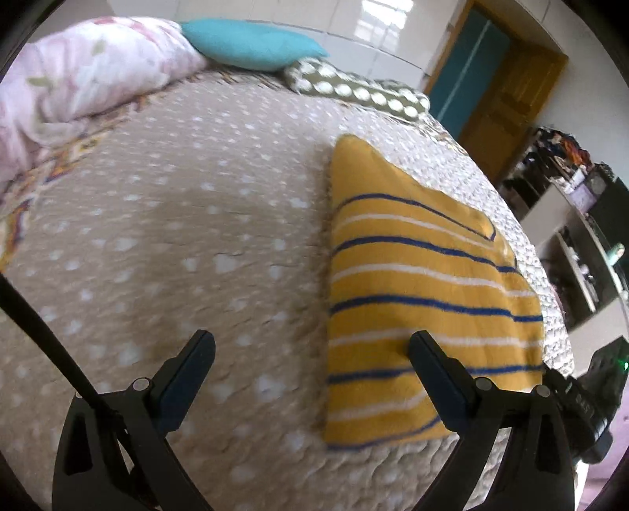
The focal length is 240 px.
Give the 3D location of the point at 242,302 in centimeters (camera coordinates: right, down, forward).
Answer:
(-5.0, 2.7, 16.4)

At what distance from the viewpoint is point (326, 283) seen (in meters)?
0.19

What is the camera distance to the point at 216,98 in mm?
380

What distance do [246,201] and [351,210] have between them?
0.345 ft

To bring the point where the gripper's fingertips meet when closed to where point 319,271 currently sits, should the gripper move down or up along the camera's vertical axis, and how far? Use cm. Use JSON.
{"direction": "up", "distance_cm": 2.8}

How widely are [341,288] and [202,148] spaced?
0.835 feet

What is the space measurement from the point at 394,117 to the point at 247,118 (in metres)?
0.46

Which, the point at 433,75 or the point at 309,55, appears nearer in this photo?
the point at 309,55

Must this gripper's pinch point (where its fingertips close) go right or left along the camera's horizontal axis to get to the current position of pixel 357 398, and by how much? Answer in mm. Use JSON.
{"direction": "right", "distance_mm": 24}

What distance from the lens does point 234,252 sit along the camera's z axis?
18.5 cm

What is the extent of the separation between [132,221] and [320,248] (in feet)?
0.58

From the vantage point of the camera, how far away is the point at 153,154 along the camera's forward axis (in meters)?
0.23

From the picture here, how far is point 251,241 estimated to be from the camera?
19.6cm

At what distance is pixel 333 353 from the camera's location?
133mm

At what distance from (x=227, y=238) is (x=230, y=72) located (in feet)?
2.54

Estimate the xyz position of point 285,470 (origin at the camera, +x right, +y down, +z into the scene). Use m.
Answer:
(-0.016, 0.120, 0.102)

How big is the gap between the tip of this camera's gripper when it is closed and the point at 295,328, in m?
0.04

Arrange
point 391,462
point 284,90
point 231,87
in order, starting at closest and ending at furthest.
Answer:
point 391,462, point 231,87, point 284,90

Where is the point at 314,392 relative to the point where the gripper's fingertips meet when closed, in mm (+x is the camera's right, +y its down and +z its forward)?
(1, 47, 7)

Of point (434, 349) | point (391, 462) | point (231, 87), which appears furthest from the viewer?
point (231, 87)

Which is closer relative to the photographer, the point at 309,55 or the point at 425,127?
the point at 309,55

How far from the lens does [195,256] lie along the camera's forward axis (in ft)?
0.57

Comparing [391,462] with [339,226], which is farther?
[339,226]

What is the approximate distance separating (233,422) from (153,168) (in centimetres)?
26.8

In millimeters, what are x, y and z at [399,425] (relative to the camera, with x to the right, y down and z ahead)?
(47, 89, 106)

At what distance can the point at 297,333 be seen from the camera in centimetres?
16.1

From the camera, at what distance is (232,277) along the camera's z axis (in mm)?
172
